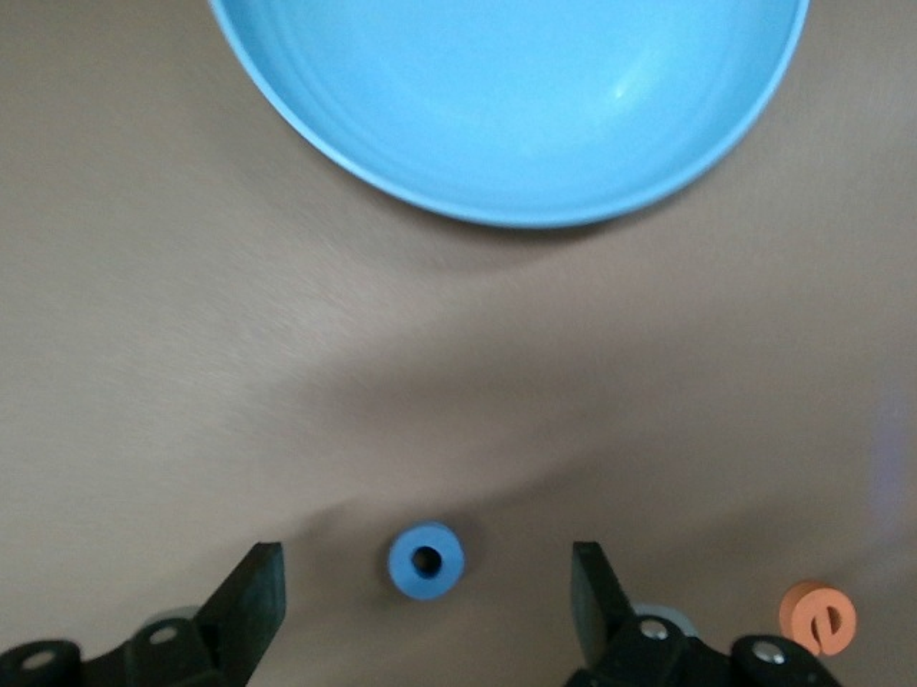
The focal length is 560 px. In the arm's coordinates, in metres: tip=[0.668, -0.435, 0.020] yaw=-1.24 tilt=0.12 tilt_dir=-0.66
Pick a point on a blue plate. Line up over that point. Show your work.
Blue plate: pixel (358, 158)
Going straight down, the gripper lands at: (425, 531)
Error right in the image ~ -0.020 m
Error up in the image ~ 0.124 m
Image right, in the arm's axes = (cos(yaw), sin(yaw)) = (cos(-1.24), sin(-1.24)) = (0.325, -0.946)
Image up, in the arm's axes = (-sin(yaw), cos(yaw)) = (0.946, 0.325)
Move = error right * image right + error up * image up = -0.020 * (0.325, -0.946) + 0.124 * (0.946, 0.325) = (0.111, 0.059) m
New position = tip + move = (0.668, -0.435) + (0.111, 0.059) = (0.779, -0.376) m
Length of the move = sqrt(0.111**2 + 0.059**2) = 0.126 m
Lined up to begin with (within 0.02 m)? 0.126 >= 0.02, so no
